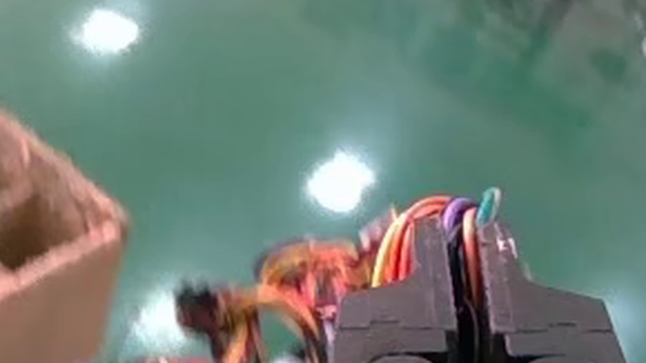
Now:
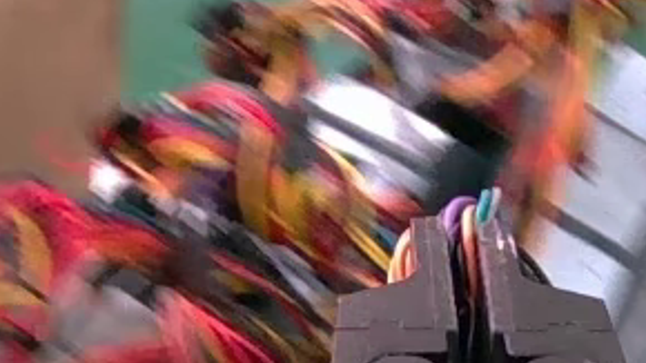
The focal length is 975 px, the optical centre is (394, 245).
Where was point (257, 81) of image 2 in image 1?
[223, 347]
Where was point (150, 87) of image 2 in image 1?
hidden
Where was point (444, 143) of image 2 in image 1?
out of view
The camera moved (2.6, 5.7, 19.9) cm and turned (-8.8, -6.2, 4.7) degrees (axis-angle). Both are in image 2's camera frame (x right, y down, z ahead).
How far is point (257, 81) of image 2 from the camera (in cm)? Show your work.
Match in image 1: (223, 347)
Lens distortion: small
Without the rotation = (223, 347) rotated by (8.8, 6.2, -4.7) degrees = (333, 206)
Disparity in y = 206 - 81 = 125 px
Pixels from centre = 206 - 245 = -39 px
Depth = (focal length · move down - pixels from centre · move ahead) / disparity = (975 · 5.7 - (-39) · 19.9) / 125 = (5557.5 - (-776.1)) / 125 = 6333.6 / 125 = 50.7 cm
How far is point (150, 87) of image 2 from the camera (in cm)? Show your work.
Match in image 1: hidden, so can't triangulate
Depth ≈ 203.9 cm
